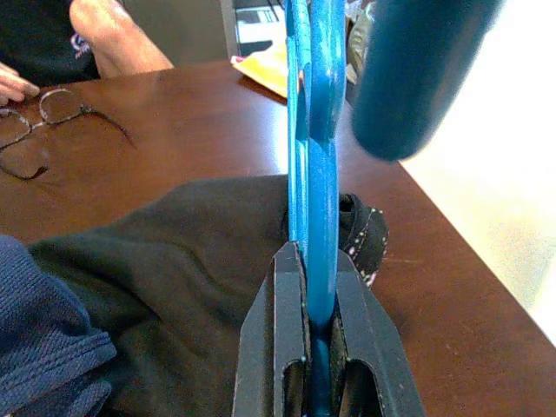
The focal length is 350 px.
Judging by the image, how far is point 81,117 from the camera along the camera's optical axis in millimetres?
467

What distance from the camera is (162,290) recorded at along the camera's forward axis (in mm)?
176

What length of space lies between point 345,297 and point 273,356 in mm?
21

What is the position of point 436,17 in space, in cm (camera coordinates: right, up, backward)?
(2.2, 2.5, -4.8)

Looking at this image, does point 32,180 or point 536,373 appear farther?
point 32,180

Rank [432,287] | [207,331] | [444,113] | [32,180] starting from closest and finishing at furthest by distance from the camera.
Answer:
[444,113] < [207,331] < [432,287] < [32,180]

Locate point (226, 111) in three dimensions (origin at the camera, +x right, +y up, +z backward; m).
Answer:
(-0.064, 0.115, -0.452)

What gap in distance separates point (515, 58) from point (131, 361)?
0.500 metres

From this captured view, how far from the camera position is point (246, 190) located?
195 millimetres

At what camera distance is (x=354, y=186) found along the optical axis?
331 millimetres

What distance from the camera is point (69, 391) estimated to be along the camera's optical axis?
14.3 cm

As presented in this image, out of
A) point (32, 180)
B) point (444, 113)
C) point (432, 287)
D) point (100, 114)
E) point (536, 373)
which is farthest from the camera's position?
point (100, 114)

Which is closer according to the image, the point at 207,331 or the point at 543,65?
the point at 207,331

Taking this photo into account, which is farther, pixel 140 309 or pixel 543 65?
pixel 543 65

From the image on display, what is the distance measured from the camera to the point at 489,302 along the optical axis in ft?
0.764

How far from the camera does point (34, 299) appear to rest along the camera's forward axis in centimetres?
14.5

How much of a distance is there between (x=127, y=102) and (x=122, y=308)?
1.275 feet

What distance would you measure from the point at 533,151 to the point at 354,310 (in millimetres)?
423

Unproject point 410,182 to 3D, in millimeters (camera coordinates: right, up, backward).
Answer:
(128, 17, -332)

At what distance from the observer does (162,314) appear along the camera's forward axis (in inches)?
6.93

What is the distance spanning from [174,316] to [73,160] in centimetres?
29.9

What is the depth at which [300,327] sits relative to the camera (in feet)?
0.229

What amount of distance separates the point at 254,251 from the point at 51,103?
481 millimetres
